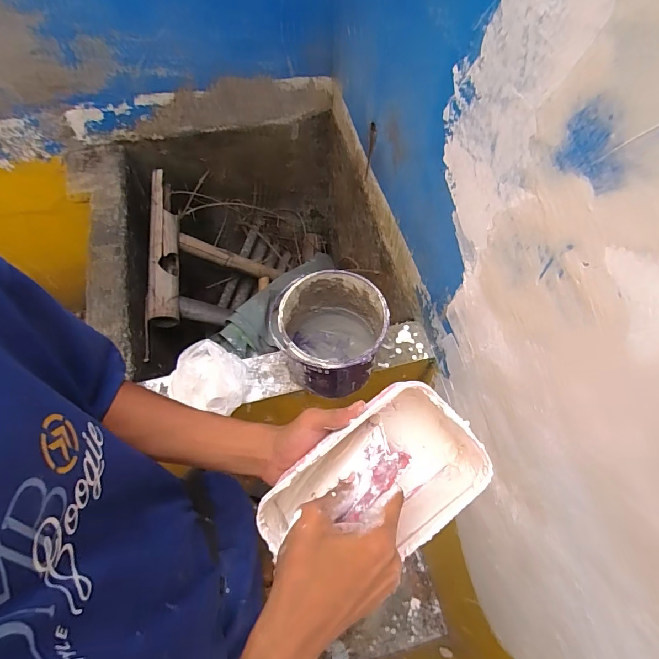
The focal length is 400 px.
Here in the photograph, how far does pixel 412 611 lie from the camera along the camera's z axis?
1282 mm

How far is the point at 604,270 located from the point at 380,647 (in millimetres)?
1352

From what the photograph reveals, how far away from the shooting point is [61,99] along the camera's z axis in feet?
3.362

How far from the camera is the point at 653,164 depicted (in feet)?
1.025

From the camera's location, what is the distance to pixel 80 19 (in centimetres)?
89.4

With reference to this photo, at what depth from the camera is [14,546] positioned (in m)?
0.224

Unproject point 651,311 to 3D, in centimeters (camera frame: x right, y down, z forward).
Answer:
(26.8, -1.5, 33.5)

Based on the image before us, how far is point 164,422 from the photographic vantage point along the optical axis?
1.386 ft

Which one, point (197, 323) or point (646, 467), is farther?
point (197, 323)

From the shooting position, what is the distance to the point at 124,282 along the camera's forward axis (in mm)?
960

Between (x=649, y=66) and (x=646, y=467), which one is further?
(x=646, y=467)

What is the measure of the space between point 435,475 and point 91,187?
1.142 metres

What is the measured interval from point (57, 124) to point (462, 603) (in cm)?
180.3

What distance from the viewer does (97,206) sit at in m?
1.073

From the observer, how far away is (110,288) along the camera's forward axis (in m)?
0.937

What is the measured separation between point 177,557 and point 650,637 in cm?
48.7

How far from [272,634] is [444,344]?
62.6cm

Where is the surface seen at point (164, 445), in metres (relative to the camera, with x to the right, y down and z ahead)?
(-0.171, 0.120, 0.417)

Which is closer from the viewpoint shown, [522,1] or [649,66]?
[649,66]

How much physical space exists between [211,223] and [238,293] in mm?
295

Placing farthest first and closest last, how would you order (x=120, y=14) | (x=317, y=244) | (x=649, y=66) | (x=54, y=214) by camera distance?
(x=317, y=244), (x=54, y=214), (x=120, y=14), (x=649, y=66)

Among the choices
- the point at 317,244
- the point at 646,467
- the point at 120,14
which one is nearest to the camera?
the point at 646,467

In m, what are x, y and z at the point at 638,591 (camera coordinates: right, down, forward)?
(0.318, 0.270, 0.415)
